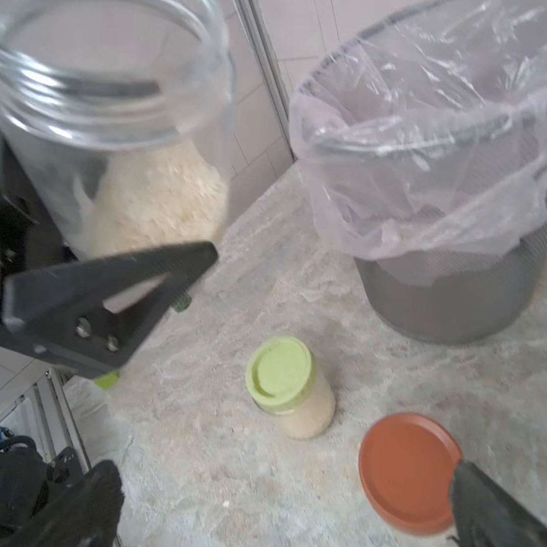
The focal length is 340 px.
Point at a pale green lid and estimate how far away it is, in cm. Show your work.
Position in the image: (282, 366)
Edges: (254, 400), (307, 347)
Size in pixels = √((307 - 254)² + (400 - 347)²) = 75 px
Physical size ≈ 7.8 cm
Depth = focal length · physical size / size in pixels = 340 · 7.8 / 75 = 35.4 cm
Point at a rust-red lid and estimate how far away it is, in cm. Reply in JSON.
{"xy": [412, 454], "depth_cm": 27.3}
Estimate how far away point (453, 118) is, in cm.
21.6
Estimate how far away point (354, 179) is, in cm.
26.8
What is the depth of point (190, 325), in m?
0.631
